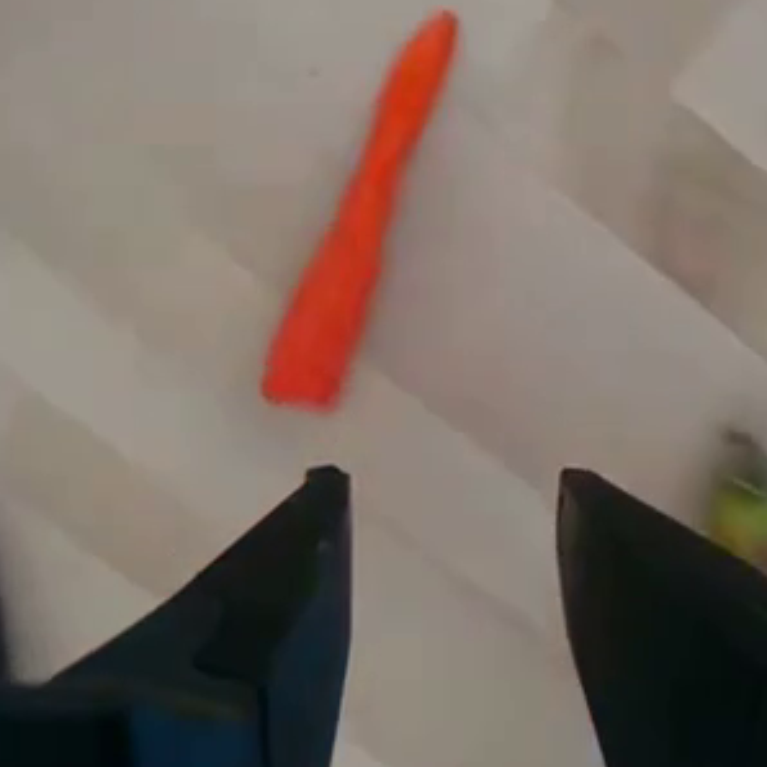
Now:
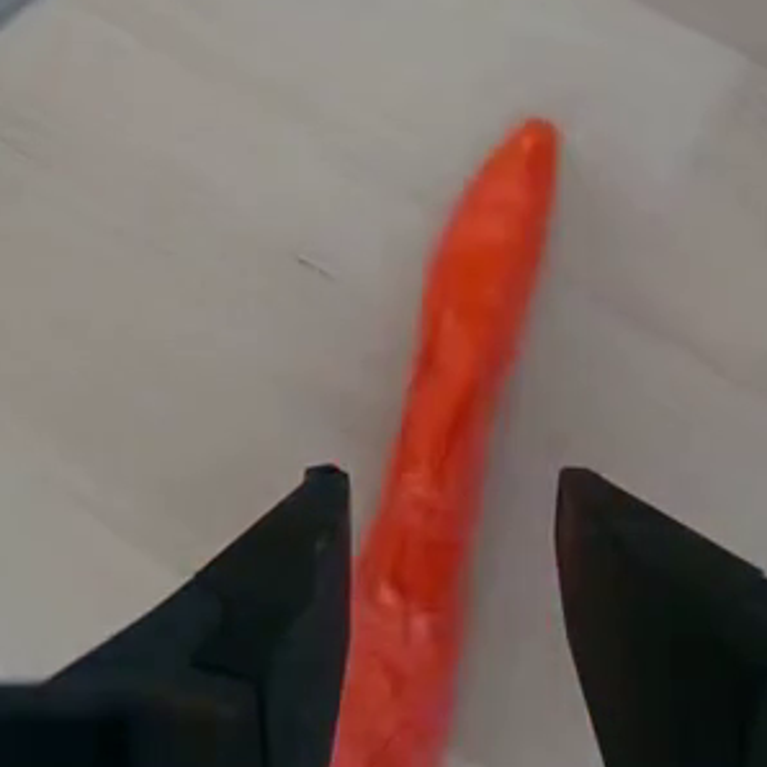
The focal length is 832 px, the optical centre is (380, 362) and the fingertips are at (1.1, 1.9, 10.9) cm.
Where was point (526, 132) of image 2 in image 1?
[442, 17]
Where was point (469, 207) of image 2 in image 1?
[409, 51]
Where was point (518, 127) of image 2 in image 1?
[438, 13]
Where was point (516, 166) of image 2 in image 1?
[434, 33]
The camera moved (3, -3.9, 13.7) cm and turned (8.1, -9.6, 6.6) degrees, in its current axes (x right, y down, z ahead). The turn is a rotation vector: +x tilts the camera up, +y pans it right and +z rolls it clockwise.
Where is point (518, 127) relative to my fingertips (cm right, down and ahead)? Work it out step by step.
In image 1: (438, 13)
Lens distortion: small, but the point shifts too little to triangulate reliably
Depth ~ 13.8 cm
Right of the camera = (x - centre x) * depth / focal length = (518 - 380) * 13.8 / 832 = 2.3 cm
Down from the camera = (y - centre y) * depth / focal length = (127 - 362) * 13.8 / 832 = -3.9 cm
From the fingertips = (right, down, depth) - fingertips = (2.3, -3.9, 13.8) - (1.1, 1.9, 10.9) = (1.2, -5.8, 2.9) cm
Would the fingertips close on that exact spot? no
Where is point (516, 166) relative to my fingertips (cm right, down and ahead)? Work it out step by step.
In image 1: (434, 33)
Lens distortion: small
With the camera's turn undone = (434, 33) rotated by (-8.1, 9.6, -6.6) degrees = (540, 145)
Disparity in x = 540 - 516 = 24 px
Pixels from centre = 540 - 380 = 160 px
Depth = (focal length * move right - pixels from centre * move ahead) / disparity = (832 * 3 - 160 * 13.7) / 24 = (2496 - 2192) / 24 = 304 / 24 = 12.7 cm
Right of the camera = (x - centre x) * depth / focal length = (516 - 380) * 12.7 / 832 = 2.1 cm
Down from the camera = (y - centre y) * depth / focal length = (166 - 362) * 12.7 / 832 = -3.0 cm
From the fingertips = (right, down, depth) - fingertips = (2.1, -3.0, 12.7) - (1.1, 1.9, 10.9) = (1.0, -4.9, 1.8) cm
Would the fingertips close on that exact spot? no
